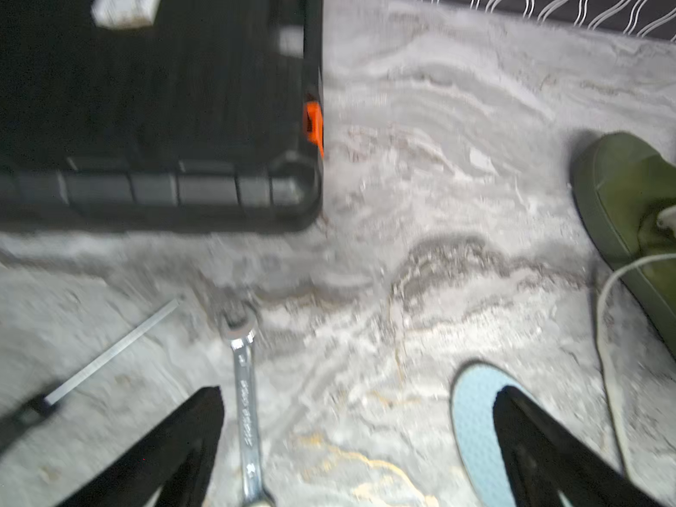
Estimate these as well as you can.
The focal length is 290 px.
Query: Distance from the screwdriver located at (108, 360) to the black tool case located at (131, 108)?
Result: My estimate is 6.9 in.
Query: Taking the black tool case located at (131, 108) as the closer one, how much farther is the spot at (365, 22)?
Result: Just about 5.8 in.
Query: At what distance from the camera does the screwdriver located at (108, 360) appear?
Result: I'd estimate 9.3 in.
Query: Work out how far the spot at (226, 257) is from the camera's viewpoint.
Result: Depth: 10.3 in.
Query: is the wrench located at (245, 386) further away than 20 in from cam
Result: Nope.
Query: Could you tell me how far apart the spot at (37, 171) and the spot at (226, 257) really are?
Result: Looks like 4.9 in.
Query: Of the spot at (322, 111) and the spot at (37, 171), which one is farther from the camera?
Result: the spot at (322, 111)
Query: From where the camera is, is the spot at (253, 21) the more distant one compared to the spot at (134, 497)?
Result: Yep.
